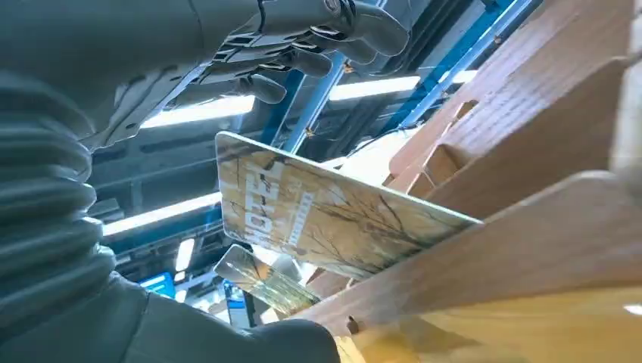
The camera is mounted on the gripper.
The distance from the camera to point [309, 306] exceeds that to point [282, 245] by 5.5 centimetres.
As for point [226, 160] and point [624, 43], the farther away is point [624, 43].
Seen from the camera, point [323, 314] lies at a depth of 14.0 centimetres.
The segment joining point [226, 160] and point [428, 244] has a length of 5.3 centimetres.
The picture puts point [428, 244] at a depth of 8.1 centimetres.
The vector from point [624, 43] to point [223, 139] has a length of 13.5 centimetres.
